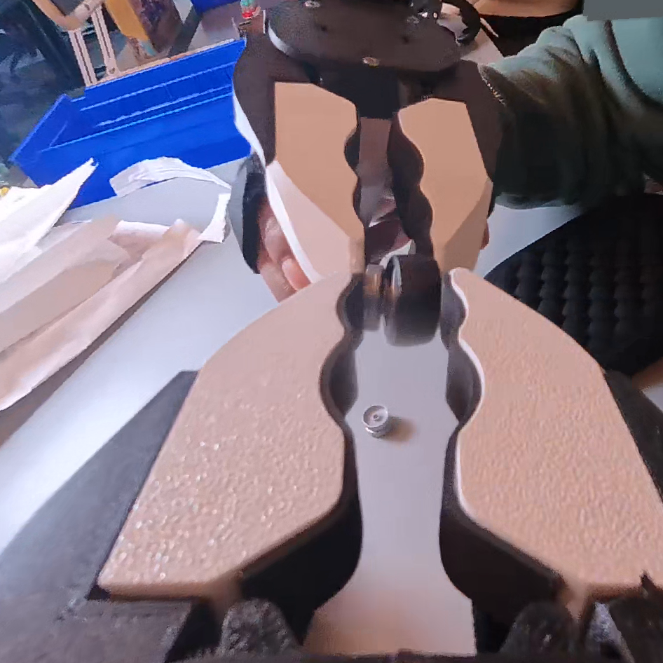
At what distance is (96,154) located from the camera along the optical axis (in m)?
0.705

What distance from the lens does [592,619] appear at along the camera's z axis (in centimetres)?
6.0

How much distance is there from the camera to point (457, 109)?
193 mm

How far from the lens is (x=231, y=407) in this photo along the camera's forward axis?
9.0 cm

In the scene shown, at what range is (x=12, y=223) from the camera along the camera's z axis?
0.494 m

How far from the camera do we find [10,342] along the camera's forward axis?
0.529 m

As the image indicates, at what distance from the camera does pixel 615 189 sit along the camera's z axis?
392 mm

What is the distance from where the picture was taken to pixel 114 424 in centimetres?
44.3
